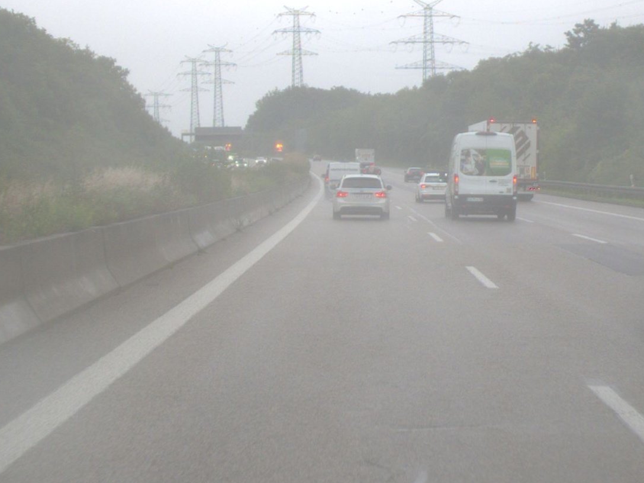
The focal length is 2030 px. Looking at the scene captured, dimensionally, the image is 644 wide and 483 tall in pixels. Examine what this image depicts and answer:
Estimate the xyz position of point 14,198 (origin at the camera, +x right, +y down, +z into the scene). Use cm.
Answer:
(-339, -47, 2253)

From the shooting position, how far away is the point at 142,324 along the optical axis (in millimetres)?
20116

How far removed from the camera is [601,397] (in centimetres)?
1410

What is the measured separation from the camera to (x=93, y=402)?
538 inches

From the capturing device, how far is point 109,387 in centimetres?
1462

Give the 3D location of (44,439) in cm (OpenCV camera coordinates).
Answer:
(-159, 113, 1171)

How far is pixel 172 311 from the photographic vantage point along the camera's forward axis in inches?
875

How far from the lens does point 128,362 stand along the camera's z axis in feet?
54.1

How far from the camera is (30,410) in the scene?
1325cm

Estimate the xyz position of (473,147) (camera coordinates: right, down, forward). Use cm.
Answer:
(459, -283, 6113)

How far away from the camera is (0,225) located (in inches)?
761

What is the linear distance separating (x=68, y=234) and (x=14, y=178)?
1.09m

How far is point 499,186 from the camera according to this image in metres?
61.1
